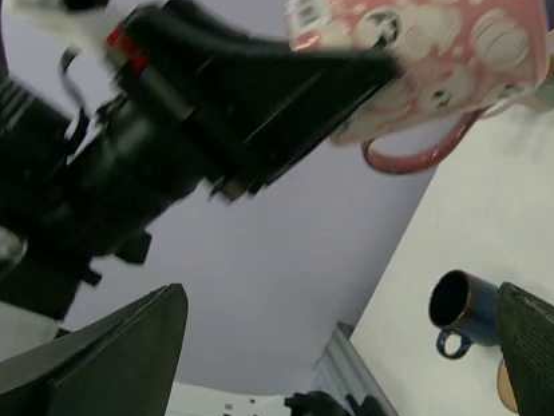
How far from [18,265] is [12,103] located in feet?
0.32

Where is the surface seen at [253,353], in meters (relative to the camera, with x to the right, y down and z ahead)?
(-0.037, 0.238, 0.866)

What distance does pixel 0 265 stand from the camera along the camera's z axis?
333 mm

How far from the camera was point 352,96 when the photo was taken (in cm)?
23.5

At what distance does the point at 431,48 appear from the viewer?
0.23 m

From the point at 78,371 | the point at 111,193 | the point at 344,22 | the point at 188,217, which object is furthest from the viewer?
the point at 188,217

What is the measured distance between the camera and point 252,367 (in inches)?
34.30

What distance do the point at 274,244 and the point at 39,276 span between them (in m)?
0.52

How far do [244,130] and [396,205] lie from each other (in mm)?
634

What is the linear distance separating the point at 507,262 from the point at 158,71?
1.522 ft

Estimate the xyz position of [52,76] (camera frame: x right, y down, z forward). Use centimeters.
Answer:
(-29.2, -17.2, 73.1)

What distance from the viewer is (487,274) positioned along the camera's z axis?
0.59 meters

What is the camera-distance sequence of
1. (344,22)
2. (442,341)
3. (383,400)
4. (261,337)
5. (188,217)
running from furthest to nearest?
1. (261,337)
2. (188,217)
3. (383,400)
4. (442,341)
5. (344,22)

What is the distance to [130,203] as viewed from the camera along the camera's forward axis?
28.6cm

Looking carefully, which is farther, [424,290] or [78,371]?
[424,290]

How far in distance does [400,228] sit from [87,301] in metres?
0.49

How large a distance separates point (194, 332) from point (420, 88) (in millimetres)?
681

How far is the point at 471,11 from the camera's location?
0.21 metres

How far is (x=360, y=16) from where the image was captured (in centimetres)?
23.7

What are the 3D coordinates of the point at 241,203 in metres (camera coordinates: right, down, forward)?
(-0.051, -0.006, 0.804)

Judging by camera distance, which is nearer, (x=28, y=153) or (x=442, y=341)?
(x=28, y=153)

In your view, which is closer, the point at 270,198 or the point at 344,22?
the point at 344,22

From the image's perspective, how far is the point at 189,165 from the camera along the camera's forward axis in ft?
0.86
